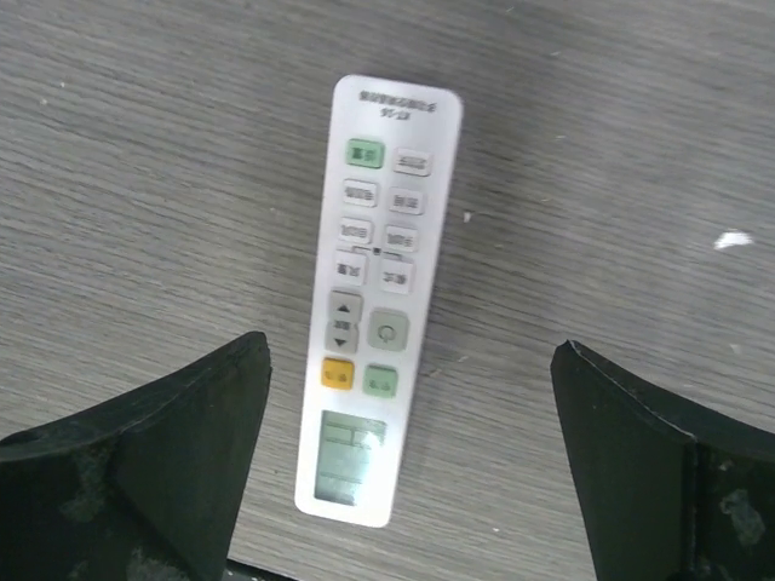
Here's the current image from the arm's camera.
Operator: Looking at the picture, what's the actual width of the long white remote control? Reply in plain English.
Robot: Something like 35 millimetres.
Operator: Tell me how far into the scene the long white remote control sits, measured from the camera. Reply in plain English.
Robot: 143 millimetres, roughly.
